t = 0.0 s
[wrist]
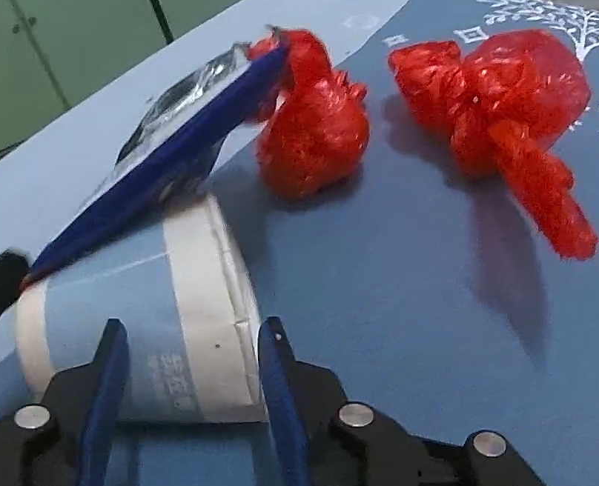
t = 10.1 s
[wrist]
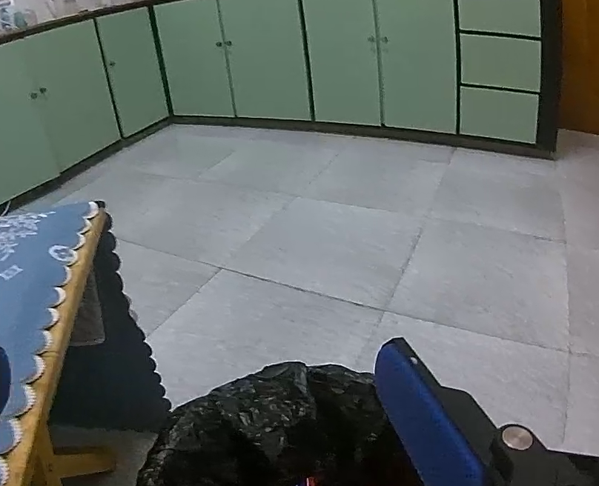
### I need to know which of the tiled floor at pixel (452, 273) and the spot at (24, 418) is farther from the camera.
tiled floor at pixel (452, 273)

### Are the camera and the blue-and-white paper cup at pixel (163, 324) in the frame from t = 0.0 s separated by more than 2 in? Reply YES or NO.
YES

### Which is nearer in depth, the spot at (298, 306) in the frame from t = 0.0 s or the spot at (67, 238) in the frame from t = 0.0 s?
spot at (67, 238) in the frame from t = 0.0 s

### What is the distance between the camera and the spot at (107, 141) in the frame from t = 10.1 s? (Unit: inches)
86.5

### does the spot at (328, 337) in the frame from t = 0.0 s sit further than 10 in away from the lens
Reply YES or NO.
NO

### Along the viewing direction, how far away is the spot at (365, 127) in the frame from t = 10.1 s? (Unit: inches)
85.3

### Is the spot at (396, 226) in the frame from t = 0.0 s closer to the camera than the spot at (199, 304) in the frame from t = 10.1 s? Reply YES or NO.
YES

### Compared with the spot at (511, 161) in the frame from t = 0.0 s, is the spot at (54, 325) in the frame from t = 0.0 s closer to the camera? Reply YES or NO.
YES

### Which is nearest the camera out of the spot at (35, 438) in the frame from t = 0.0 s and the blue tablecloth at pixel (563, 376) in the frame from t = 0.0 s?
spot at (35, 438) in the frame from t = 0.0 s

